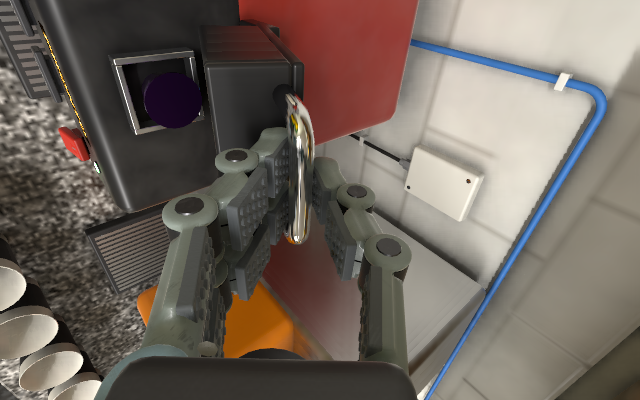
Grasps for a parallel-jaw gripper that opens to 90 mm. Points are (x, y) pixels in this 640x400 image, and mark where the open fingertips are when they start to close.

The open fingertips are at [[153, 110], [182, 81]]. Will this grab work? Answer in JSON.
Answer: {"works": false, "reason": "too_narrow"}

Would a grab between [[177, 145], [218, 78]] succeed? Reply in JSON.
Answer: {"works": false, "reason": "slips"}

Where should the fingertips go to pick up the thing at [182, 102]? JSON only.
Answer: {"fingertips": [[135, 124], [190, 59]]}

